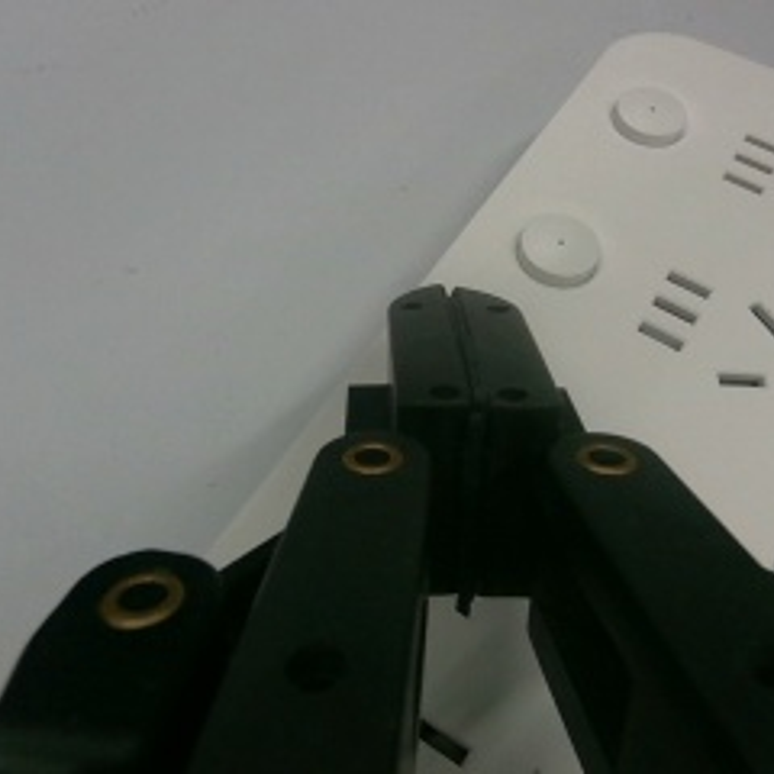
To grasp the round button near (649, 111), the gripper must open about 1.4 cm.
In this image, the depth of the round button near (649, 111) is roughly 14.0 cm.
